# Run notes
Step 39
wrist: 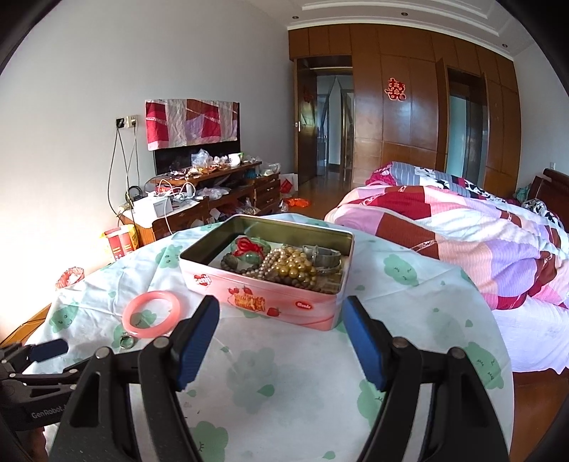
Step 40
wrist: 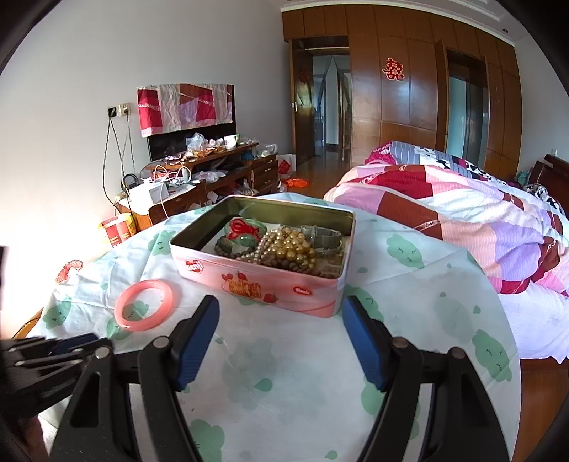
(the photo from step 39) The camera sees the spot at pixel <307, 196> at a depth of 279 centimeters.
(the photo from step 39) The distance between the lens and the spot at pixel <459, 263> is 38 centimeters.
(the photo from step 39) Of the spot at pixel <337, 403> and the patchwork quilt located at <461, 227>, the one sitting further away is the patchwork quilt located at <461, 227>.
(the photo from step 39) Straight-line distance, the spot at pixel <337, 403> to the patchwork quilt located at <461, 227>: 63 centimeters.
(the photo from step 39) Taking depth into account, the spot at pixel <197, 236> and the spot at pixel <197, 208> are 99 centimeters apart.
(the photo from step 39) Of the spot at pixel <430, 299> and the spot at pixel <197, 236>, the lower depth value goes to the spot at pixel <430, 299>.
